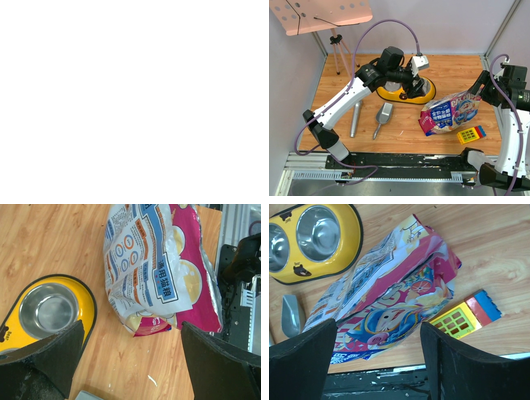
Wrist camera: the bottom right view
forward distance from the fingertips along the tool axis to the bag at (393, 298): 3.8 centimeters
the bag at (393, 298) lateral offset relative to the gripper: 1.5 centimeters to the right
